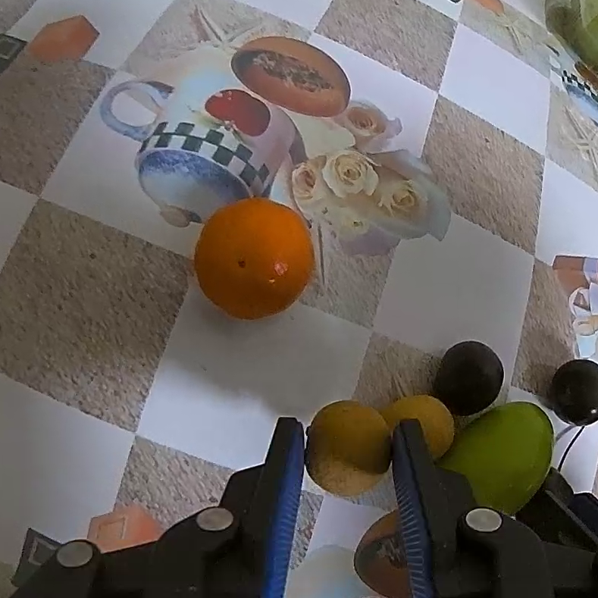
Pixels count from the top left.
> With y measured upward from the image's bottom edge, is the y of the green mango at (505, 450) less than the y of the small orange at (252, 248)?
Yes.
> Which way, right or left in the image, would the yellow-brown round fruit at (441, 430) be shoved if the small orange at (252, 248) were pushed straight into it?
Right.
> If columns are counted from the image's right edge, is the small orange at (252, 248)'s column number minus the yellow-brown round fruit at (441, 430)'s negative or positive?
Positive.
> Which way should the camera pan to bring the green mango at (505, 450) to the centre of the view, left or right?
Right.
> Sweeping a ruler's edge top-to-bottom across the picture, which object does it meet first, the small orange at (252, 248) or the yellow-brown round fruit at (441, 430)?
The small orange.
